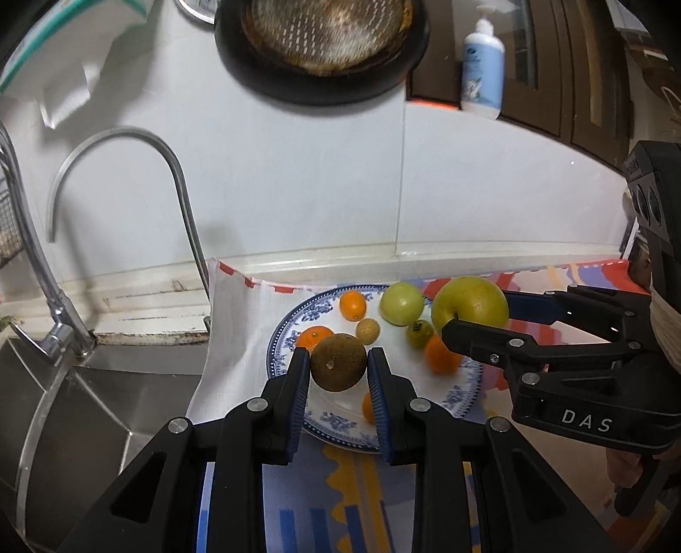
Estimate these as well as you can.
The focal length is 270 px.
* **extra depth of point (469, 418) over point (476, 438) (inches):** 5
